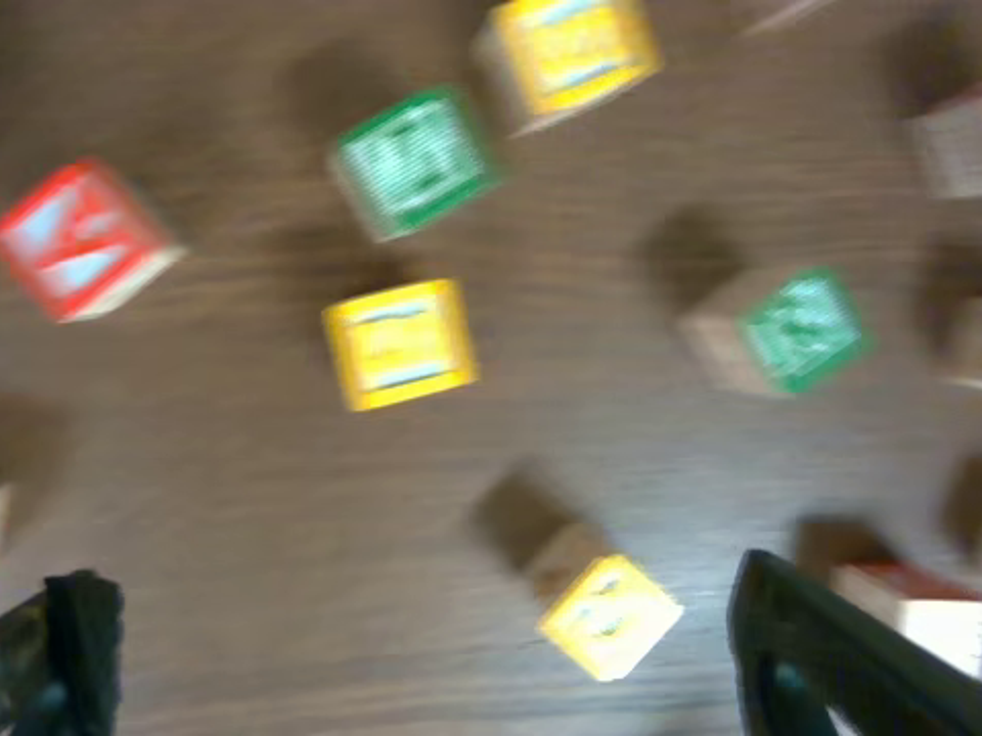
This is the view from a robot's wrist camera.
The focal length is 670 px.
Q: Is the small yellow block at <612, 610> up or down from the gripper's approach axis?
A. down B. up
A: A.
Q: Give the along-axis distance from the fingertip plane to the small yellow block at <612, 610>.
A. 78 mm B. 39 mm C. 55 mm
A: A.
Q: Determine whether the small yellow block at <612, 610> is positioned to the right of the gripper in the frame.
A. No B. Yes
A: B.
